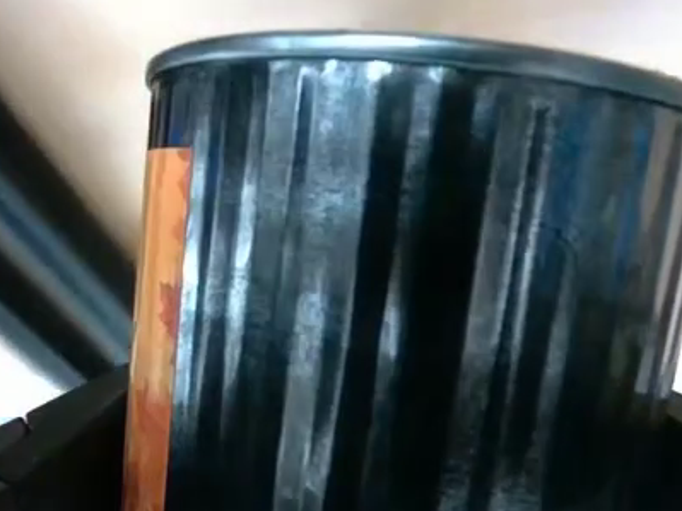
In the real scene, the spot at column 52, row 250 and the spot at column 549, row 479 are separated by seventeen centimetres, point to point.
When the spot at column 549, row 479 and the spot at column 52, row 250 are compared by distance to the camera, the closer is the spot at column 549, row 479.
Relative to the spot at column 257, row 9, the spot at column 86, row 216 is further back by five centimetres.
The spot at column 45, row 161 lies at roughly seventeen centimetres from the camera.
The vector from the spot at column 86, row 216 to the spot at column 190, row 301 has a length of fourteen centimetres.
